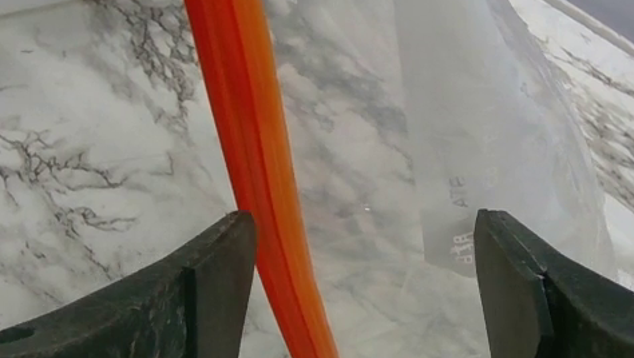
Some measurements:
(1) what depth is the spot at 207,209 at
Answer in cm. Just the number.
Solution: 31.4
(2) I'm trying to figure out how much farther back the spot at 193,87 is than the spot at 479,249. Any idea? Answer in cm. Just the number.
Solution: 23.0
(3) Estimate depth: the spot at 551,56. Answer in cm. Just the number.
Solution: 50.7
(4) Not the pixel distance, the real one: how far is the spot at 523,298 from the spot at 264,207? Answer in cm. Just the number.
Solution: 6.3
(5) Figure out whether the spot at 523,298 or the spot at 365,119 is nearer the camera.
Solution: spot at 523,298
